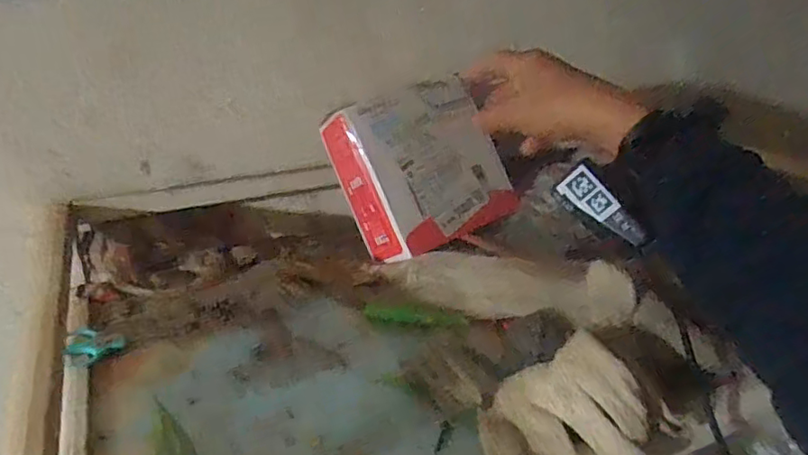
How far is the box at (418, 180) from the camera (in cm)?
60.8
